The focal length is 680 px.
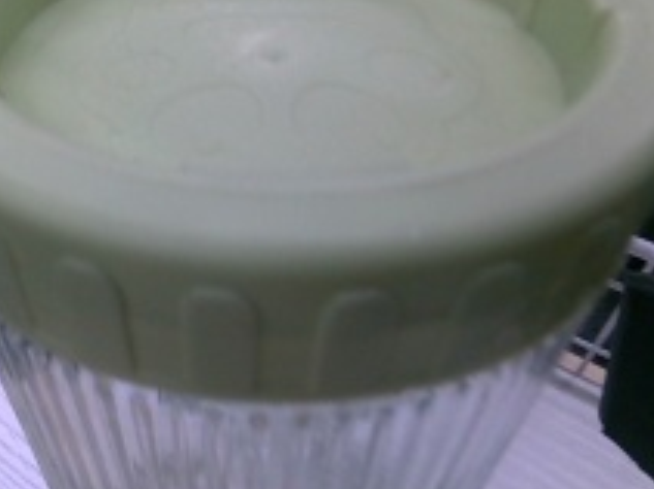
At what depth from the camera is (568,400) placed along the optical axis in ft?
0.66

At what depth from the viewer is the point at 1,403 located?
180 millimetres

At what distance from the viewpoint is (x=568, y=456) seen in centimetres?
19.0

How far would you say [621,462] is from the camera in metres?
0.19

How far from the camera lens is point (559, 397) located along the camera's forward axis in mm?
203
